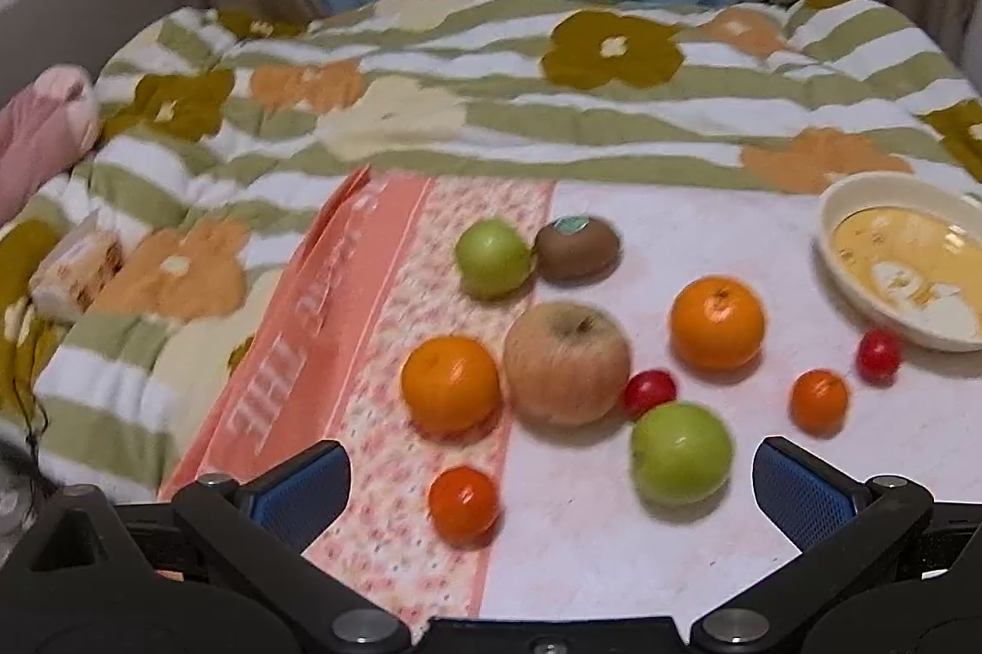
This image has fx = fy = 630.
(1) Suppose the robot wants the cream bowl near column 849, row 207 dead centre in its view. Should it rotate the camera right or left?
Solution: right
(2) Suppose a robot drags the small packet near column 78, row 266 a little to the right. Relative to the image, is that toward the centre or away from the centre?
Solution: toward the centre
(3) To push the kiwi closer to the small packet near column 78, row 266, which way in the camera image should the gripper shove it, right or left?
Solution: left
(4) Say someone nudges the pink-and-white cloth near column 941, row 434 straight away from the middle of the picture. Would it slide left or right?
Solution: right
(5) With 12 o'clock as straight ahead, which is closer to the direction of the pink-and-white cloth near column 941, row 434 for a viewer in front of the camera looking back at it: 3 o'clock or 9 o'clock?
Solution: 9 o'clock
